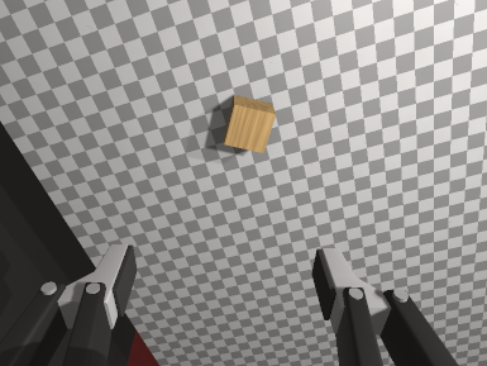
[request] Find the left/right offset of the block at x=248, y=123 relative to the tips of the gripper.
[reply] Right by 24 millimetres
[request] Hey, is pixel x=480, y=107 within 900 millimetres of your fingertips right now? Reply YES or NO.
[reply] YES
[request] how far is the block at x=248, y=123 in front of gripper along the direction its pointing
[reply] About 272 millimetres
